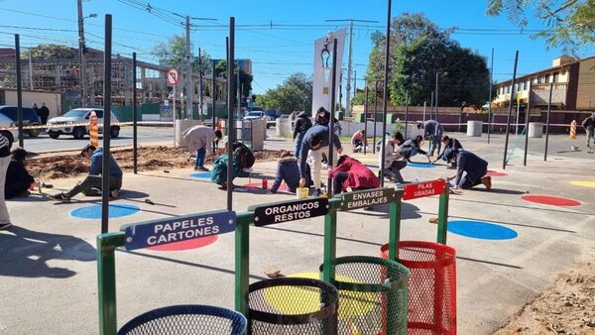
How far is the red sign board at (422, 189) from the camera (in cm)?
375.0
